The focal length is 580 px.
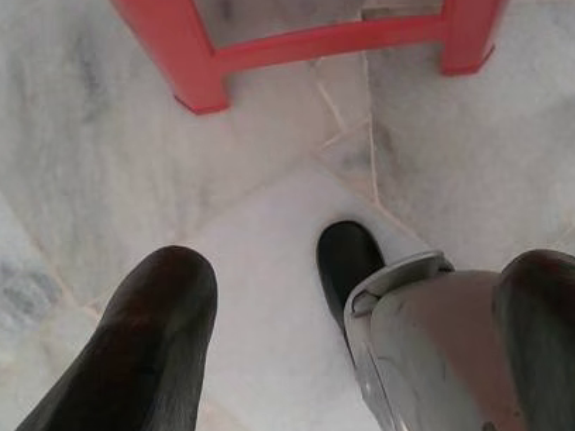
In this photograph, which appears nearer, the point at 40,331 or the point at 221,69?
the point at 221,69

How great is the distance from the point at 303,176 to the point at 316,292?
12.8cm

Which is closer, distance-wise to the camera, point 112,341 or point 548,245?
point 112,341

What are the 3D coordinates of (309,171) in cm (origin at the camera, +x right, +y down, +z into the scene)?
(2.4, -4.7, 62.7)

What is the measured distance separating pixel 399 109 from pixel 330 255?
17.6 centimetres

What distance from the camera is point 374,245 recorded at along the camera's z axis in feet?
2.00

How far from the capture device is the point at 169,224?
0.64 m

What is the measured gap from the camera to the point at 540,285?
0.289ft

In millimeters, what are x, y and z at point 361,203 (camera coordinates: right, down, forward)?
(81, -12, 622)

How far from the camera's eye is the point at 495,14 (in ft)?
1.59

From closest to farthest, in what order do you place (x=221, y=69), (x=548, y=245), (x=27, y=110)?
(x=221, y=69), (x=548, y=245), (x=27, y=110)

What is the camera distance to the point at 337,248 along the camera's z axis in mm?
605

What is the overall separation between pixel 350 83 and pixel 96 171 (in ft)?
0.98

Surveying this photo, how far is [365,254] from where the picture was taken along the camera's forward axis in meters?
0.60

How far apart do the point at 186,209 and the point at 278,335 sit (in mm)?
174

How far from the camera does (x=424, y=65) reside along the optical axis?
0.62 meters

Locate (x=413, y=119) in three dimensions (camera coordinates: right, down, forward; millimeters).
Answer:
(137, -104, 619)

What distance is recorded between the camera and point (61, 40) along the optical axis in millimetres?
659

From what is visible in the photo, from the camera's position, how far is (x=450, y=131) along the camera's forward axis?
2.018 feet

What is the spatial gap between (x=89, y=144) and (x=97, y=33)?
122mm

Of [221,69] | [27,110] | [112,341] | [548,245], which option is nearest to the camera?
[112,341]

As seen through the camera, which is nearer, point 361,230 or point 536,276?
point 536,276

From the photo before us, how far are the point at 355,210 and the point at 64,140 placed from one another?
33.7 cm
